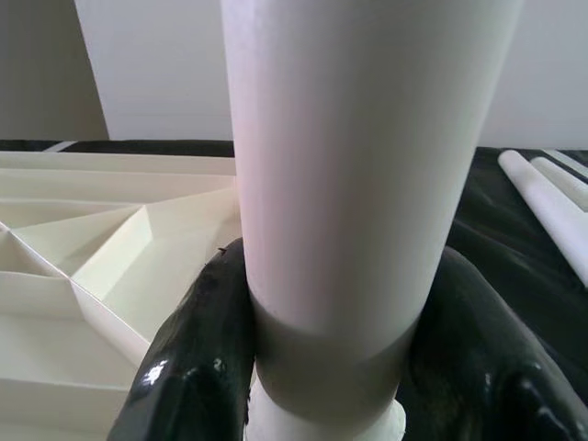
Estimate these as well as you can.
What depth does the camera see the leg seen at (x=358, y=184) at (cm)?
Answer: Approximately 5.1 cm.
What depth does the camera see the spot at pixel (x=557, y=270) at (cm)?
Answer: Approximately 28.3 cm.
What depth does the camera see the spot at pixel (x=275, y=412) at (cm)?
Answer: Approximately 8.0 cm.
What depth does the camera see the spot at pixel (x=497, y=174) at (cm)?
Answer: Approximately 46.8 cm.
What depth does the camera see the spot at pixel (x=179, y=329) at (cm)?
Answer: Approximately 6.0 cm.
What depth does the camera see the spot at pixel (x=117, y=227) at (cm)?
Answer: Approximately 32.0 cm.
